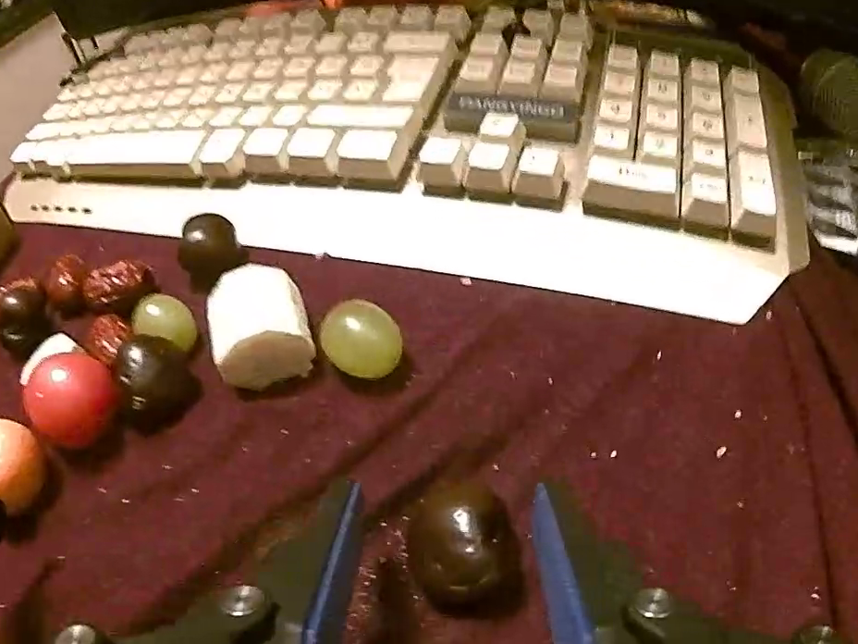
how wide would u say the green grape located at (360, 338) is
Looks like 26 millimeters.
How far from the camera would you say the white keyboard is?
200 millimeters from the camera.
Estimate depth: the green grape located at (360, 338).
Approximately 164 millimeters.
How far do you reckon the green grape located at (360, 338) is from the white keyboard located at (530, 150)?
Approximately 97 millimeters.
